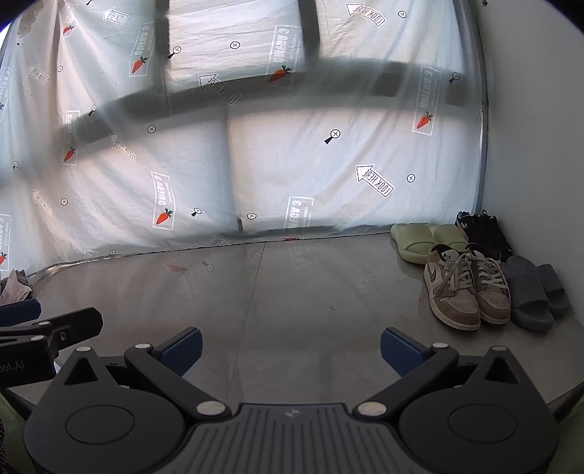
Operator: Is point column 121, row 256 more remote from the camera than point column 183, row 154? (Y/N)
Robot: Y
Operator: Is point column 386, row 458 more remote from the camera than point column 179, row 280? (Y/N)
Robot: N
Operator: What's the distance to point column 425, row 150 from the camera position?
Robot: Approx. 729 mm
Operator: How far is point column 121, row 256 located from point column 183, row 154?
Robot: Approx. 441 mm
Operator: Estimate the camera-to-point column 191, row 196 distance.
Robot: Approx. 830 mm
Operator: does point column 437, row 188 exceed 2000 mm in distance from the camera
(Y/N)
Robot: N
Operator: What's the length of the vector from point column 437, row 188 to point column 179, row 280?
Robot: Approx. 839 mm
